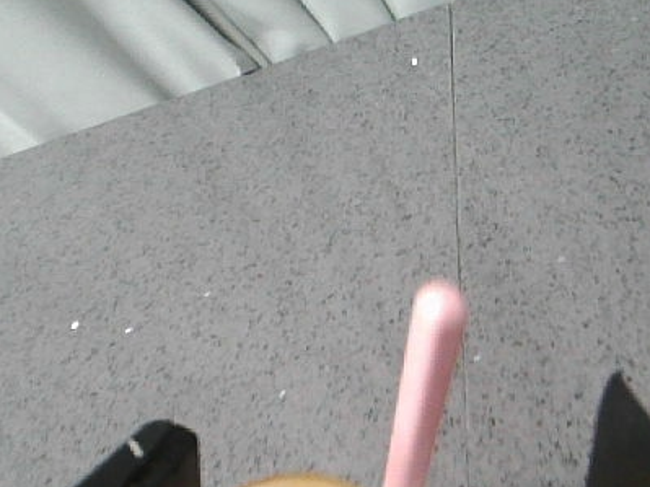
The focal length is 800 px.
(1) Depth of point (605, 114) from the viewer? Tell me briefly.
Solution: Its depth is about 41.5 cm.
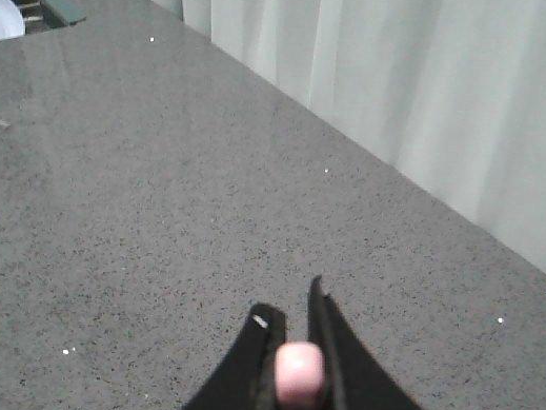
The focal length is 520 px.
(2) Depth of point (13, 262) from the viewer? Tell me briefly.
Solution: Its depth is about 54.3 cm.
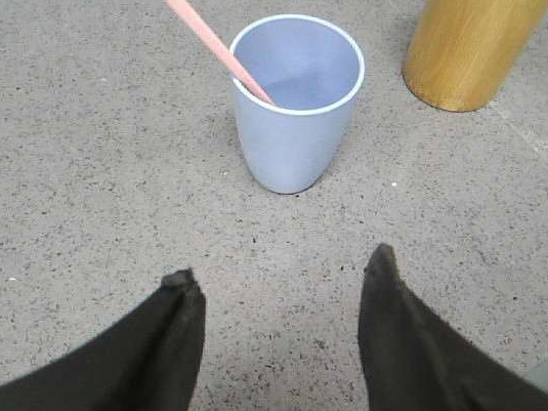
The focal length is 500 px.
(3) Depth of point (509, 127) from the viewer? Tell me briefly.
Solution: Its depth is about 40.4 cm.
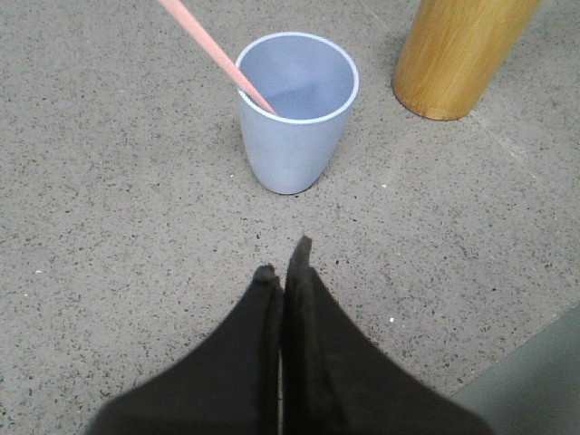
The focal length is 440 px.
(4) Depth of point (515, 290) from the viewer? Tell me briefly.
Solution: Its depth is about 32.7 cm.
